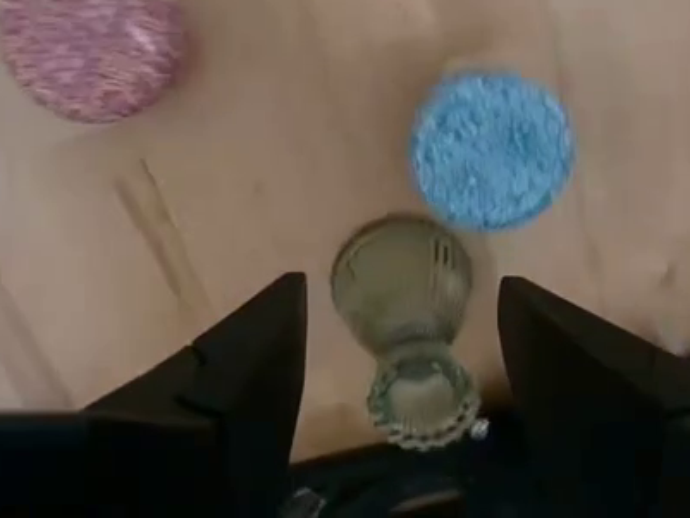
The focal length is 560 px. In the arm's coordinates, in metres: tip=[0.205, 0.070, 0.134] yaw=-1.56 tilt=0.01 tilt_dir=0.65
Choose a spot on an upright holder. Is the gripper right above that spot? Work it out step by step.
Upright holder: pixel (403, 303)
Spot straight below the gripper: (384, 135)
Offset right in the image ≈ 0.008 m
Offset up in the image ≈ -0.069 m
Image right, in the arm's axes = (cos(yaw), sin(yaw)) = (cos(-1.56), sin(-1.56)) = (0.011, -1.000)
Image up, in the arm's axes = (-sin(yaw), cos(yaw)) = (1.000, 0.011)
Move = offset right × image right + offset up × image up = 0.008 × (0.011, -1.000) + (-0.069) × (1.000, 0.011) = (-0.069, -0.009) m
Goal = tip + move = (0.205, 0.070) + (-0.069, -0.009) = (0.136, 0.061) m
Length of the move = √((-0.069)² + (-0.009)²) = 0.070 m
Lined up (within 0.02 m)? 0.070 ≥ 0.02, so no
